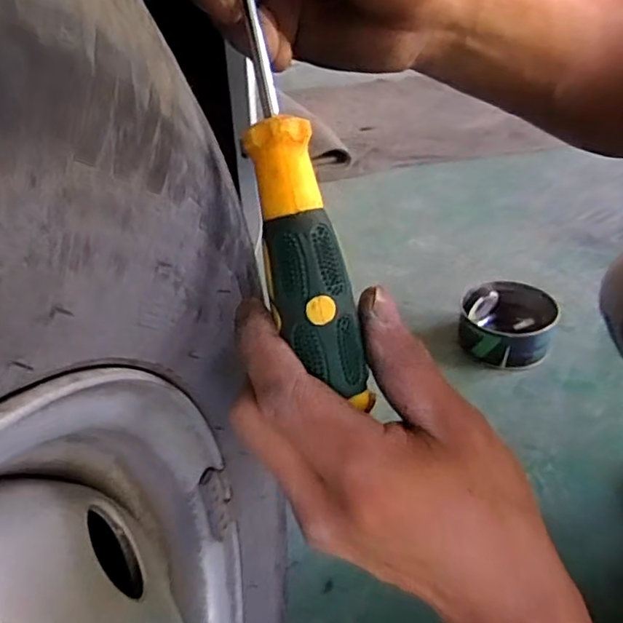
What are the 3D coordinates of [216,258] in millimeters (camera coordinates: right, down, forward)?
(-37, -21, 227)

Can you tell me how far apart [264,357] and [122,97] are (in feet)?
0.326

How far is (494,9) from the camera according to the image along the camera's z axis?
264 millimetres

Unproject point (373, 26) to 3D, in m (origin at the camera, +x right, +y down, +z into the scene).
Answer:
(0.027, -0.125, 0.253)

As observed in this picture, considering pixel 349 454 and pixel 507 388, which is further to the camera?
pixel 507 388

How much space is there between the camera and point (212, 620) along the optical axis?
35.7 centimetres

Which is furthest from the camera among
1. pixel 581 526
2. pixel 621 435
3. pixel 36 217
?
pixel 621 435

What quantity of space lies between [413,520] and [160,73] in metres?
0.157

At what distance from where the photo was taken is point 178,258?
0.614ft

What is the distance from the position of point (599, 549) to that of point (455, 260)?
2.092 feet

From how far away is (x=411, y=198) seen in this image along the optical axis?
4.568ft

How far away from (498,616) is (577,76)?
0.871 feet

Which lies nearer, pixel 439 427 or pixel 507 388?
pixel 439 427

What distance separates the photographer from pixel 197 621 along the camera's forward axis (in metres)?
0.349

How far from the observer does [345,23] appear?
0.837ft

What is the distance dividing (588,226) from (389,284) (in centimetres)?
50.9

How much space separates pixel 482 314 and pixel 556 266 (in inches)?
10.09

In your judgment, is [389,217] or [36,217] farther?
[389,217]

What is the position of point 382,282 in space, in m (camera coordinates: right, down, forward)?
(0.135, -0.056, 1.096)

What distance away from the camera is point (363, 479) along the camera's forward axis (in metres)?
0.184

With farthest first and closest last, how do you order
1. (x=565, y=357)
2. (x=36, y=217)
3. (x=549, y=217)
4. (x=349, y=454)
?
(x=549, y=217) → (x=565, y=357) → (x=349, y=454) → (x=36, y=217)

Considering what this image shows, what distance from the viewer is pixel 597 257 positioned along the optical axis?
1164mm

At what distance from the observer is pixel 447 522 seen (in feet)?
0.621
